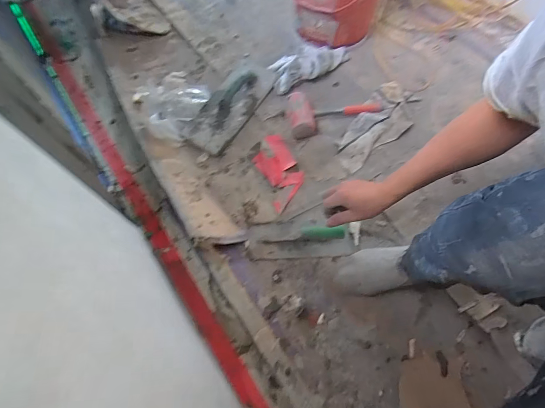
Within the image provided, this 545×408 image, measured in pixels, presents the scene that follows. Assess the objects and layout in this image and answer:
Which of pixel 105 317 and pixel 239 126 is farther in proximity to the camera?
pixel 239 126

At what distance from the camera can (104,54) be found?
1.065 m

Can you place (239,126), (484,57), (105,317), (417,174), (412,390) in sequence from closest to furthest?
(105,317) < (417,174) < (412,390) < (239,126) < (484,57)

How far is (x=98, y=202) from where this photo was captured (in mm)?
616

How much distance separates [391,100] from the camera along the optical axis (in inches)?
38.19

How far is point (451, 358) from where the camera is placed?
27.72 inches

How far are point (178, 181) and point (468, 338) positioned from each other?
78.8cm

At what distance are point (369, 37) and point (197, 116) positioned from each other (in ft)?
2.147

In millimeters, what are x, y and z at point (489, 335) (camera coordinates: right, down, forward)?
(485, 295, 722)

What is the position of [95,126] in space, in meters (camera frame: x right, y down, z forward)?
(-0.541, -0.236, 0.986)

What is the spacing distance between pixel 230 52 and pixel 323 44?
0.314 metres

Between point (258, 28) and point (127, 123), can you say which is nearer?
point (127, 123)

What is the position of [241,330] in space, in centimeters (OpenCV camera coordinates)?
(-7.1, 29.2, 74.4)

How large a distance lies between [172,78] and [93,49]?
0.313 metres

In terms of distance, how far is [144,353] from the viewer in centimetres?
39.6

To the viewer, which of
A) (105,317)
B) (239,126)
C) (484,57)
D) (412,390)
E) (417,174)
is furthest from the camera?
(484,57)

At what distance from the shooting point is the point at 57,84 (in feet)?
3.424

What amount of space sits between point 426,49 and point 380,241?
2.452 feet

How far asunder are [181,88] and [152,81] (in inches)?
4.21

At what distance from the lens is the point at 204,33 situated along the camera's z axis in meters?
1.126

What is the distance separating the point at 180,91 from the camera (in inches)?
39.63

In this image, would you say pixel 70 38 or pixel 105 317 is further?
pixel 70 38

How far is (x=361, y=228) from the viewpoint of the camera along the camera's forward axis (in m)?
0.838
